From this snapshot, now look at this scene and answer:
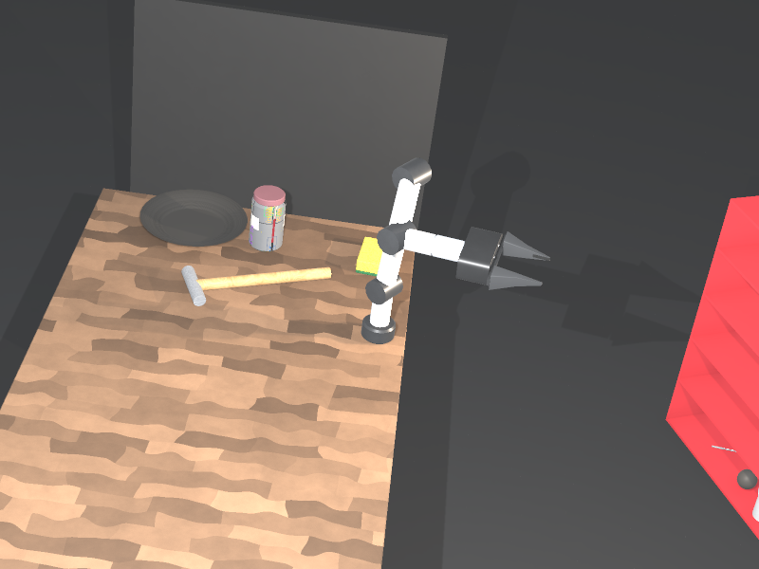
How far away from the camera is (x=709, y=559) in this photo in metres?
3.896

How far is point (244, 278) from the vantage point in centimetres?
305.2

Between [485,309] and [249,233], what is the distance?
5.534ft

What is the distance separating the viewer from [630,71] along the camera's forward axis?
6.369 metres

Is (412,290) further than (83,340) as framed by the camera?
Yes

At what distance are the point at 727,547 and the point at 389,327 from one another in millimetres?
1489

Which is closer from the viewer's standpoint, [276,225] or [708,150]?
[276,225]

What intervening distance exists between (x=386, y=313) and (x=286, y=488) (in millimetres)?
500

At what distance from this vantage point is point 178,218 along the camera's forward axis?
324.9 centimetres

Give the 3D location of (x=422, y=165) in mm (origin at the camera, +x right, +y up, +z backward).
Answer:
(81, 223, -2740)

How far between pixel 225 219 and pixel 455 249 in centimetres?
78.9

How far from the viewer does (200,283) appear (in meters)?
3.020

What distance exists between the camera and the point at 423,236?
2660mm

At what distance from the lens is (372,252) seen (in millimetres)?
3174

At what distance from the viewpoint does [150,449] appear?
2618 mm

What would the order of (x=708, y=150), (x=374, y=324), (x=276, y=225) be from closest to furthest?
(x=374, y=324) → (x=276, y=225) → (x=708, y=150)

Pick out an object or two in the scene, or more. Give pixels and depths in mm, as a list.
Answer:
- hammer (247, 280): 3052 mm
- plate (194, 217): 3259 mm

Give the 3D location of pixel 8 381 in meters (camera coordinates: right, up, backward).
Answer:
(-1.058, -0.277, -4.161)
